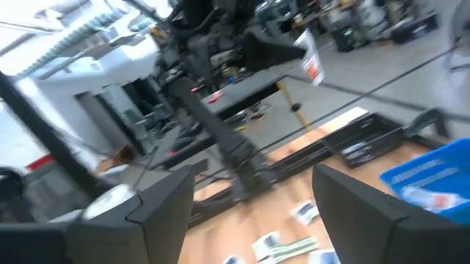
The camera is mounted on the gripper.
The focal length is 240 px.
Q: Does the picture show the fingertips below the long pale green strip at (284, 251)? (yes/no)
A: no
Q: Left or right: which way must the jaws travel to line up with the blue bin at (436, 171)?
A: right
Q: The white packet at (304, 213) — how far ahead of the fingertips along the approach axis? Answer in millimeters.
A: roughly 310 mm
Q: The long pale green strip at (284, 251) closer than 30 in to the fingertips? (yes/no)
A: yes
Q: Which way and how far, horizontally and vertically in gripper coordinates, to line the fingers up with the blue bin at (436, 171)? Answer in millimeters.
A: right 334 mm, then down 146 mm
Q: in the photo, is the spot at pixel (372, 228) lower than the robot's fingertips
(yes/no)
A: yes
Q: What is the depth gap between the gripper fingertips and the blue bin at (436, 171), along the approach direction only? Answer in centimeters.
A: roughly 25.5 cm
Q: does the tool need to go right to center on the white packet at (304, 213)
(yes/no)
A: yes
